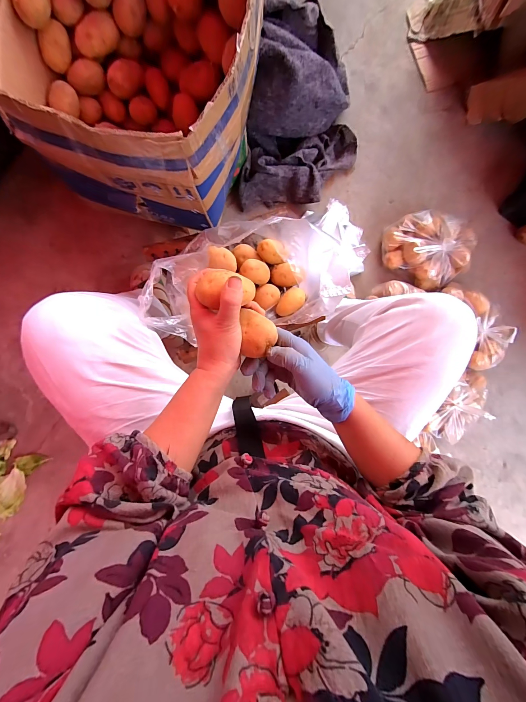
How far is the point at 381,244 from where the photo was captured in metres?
0.87

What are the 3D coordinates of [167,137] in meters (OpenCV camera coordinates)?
(-0.120, -0.268, 0.356)

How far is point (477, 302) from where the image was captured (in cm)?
78.6

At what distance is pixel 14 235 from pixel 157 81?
0.68m

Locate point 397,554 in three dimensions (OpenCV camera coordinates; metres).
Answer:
(0.102, 0.154, 0.215)

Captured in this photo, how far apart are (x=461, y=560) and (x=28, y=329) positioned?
1.711 ft

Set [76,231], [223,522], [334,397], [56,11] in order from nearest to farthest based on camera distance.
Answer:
[223,522]
[334,397]
[56,11]
[76,231]

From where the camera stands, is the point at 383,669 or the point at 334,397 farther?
the point at 334,397

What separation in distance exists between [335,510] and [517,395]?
91.2cm

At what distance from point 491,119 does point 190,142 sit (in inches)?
39.40

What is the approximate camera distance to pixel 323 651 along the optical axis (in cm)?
15.8

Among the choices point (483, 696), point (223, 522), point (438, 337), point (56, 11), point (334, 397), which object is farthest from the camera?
point (56, 11)

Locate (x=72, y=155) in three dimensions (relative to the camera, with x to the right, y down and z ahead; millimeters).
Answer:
(-279, -286, 414)

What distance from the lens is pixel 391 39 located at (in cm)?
89.5

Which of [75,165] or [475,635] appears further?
[75,165]

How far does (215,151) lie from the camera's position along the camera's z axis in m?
0.42

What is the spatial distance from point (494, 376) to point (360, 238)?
58.7 centimetres

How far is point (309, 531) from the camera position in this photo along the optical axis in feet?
0.85

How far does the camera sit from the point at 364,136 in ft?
2.91

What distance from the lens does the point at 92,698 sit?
0.14m

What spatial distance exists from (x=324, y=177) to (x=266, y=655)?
1016mm

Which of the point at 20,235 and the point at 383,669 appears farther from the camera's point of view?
the point at 20,235

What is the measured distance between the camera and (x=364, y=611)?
192 mm
